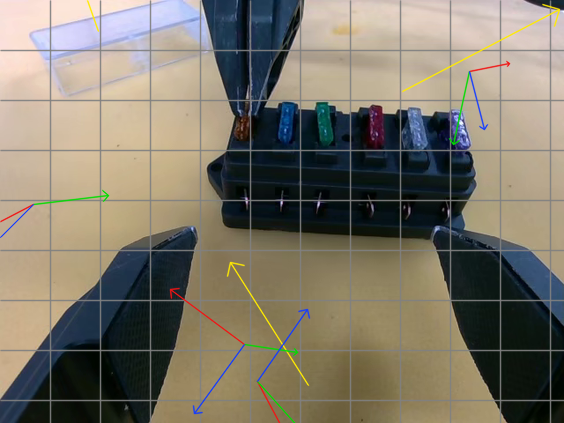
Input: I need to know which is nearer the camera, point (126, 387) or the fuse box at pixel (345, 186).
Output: Point (126, 387).
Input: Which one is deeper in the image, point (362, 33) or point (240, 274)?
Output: Point (362, 33).
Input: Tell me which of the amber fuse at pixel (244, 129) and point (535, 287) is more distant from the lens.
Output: The amber fuse at pixel (244, 129).
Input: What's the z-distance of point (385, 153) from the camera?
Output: 4.8 inches.
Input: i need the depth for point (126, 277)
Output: 2.6 inches.
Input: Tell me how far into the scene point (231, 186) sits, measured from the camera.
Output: 5.1 inches.
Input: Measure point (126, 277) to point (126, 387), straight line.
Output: 0.8 inches.
